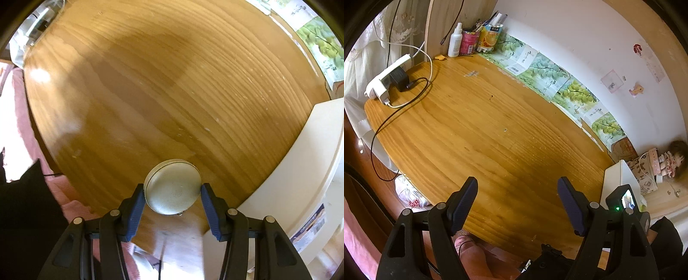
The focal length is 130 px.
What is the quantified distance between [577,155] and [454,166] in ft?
1.119

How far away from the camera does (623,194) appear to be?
0.151 meters

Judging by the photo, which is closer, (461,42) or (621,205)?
(621,205)

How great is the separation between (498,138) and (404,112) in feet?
0.784

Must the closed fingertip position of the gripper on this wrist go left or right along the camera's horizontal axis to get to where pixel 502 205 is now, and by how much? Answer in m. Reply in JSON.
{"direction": "left", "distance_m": 0.027}

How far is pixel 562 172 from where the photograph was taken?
0.326 metres

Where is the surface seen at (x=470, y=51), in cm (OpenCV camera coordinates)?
(-16.9, -33.8, 37.7)

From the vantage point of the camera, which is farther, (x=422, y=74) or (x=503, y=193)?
(x=422, y=74)

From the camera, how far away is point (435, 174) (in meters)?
0.206

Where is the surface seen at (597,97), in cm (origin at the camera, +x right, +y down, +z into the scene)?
(31.4, -17.9, 42.0)

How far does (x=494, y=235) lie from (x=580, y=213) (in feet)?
0.651

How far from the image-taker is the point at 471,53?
39.3 cm

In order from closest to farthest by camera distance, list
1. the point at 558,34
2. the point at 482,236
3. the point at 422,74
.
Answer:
1. the point at 482,236
2. the point at 422,74
3. the point at 558,34

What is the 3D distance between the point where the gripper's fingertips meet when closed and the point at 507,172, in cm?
13.9

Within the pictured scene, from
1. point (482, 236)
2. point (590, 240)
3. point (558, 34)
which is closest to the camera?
point (590, 240)

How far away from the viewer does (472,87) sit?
0.326m

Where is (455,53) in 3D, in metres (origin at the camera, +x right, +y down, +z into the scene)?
(-0.209, -0.315, 0.344)

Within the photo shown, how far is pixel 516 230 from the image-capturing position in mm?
219

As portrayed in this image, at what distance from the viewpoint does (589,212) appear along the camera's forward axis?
0.069 m

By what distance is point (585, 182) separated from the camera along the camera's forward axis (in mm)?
348

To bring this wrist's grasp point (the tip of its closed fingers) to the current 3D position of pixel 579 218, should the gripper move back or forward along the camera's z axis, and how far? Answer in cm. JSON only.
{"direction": "back", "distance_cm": 6.3}

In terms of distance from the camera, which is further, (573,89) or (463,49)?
(573,89)

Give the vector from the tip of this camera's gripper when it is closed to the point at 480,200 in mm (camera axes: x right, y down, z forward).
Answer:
(-66, 69, 90)

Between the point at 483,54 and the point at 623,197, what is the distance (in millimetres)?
594

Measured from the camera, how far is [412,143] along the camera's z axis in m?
0.204

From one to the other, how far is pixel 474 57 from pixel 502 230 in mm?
533

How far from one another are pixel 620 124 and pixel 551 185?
1.388 feet
